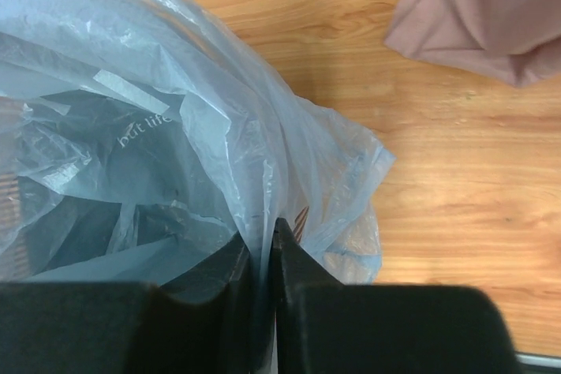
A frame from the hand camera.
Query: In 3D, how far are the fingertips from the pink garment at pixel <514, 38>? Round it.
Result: About 24 cm.
